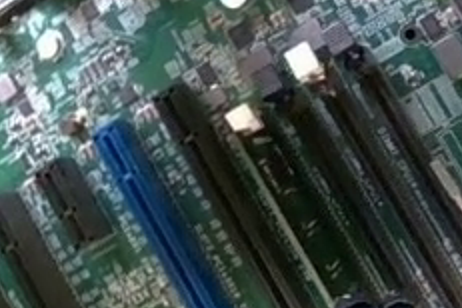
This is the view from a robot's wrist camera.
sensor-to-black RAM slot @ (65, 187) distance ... 213 mm
